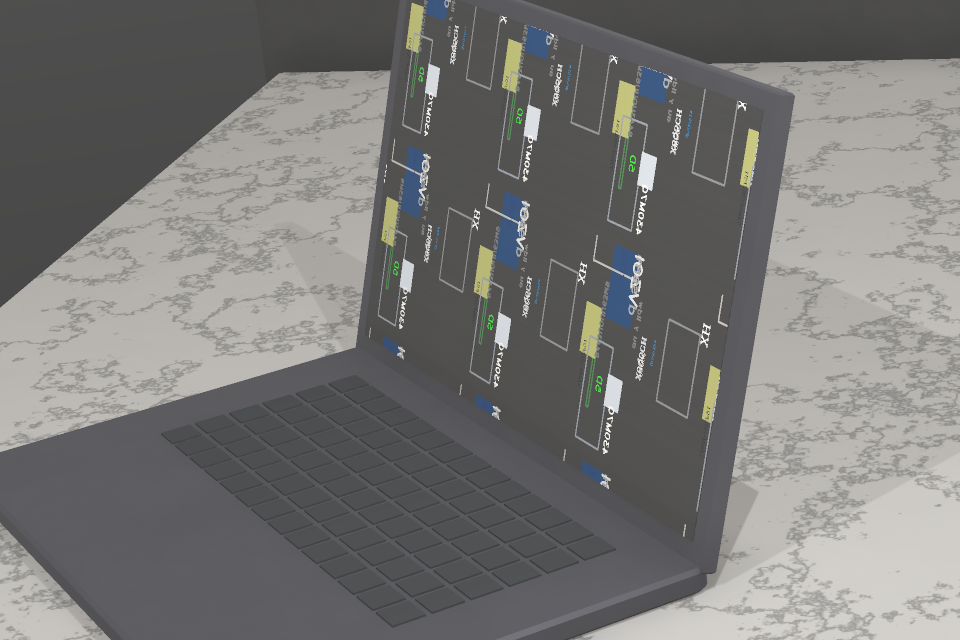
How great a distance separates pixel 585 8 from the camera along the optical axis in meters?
1.88

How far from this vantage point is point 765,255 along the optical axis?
3.529ft

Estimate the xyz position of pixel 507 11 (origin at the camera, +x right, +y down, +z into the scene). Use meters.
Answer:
(0.013, -0.150, 1.249)

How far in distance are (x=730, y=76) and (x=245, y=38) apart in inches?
159.08

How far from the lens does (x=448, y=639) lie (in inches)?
42.13

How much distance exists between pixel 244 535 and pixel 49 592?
0.09 metres

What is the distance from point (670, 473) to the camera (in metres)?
1.13

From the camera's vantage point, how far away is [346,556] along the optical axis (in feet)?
3.77

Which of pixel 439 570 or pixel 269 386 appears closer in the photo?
pixel 439 570

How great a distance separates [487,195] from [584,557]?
0.22 metres

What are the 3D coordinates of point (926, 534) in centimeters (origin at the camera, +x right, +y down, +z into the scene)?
(19.9, 9.5, 114.0)

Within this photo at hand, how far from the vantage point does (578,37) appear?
1192mm

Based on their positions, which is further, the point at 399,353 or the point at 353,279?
the point at 353,279

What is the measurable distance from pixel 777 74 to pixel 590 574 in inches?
31.10

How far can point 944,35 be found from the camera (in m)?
1.82

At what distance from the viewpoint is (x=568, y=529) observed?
1.15m

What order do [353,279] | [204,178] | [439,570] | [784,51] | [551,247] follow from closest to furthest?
1. [439,570]
2. [551,247]
3. [353,279]
4. [204,178]
5. [784,51]
